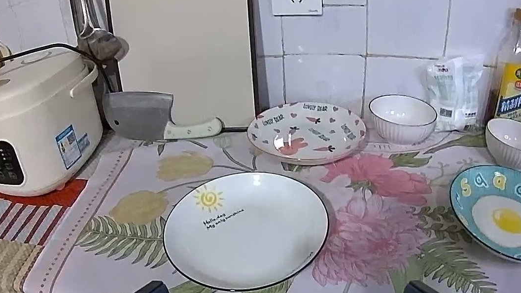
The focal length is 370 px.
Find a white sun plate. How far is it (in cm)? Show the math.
Pixel: (246, 230)
Endpoints: (163, 232), (328, 232)
Size in pixels = 328 − 163 = 165 px
True size ≈ 20.2 cm
Distance = focal length × true size / size in pixels = 370 × 20.2 / 165 = 45.3 cm
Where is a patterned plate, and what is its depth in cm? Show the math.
Pixel: (307, 131)
Endpoints: (246, 134), (366, 134)
Size in pixels = 366 − 246 = 120 px
True size ≈ 20.1 cm
Distance = focal length × true size / size in pixels = 370 × 20.1 / 120 = 62.0 cm
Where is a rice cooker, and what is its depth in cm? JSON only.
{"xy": [32, 126], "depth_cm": 47.2}
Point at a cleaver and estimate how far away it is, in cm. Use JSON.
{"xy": [145, 122], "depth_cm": 66.6}
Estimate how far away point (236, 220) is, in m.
0.492
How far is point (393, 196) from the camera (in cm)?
51.5
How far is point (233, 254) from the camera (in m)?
0.448
